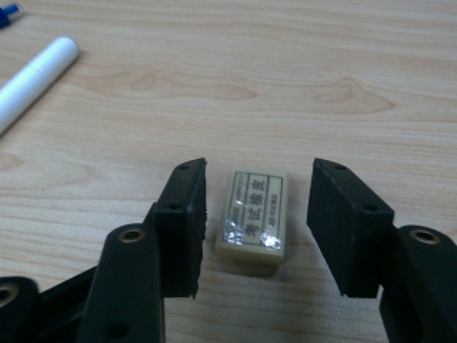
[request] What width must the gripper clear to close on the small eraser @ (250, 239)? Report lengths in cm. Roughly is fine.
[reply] Width-wise, the small eraser @ (250, 239) comes in at 2 cm.
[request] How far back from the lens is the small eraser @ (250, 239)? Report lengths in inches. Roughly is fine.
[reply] From the lens, the small eraser @ (250, 239) is about 4 in away.
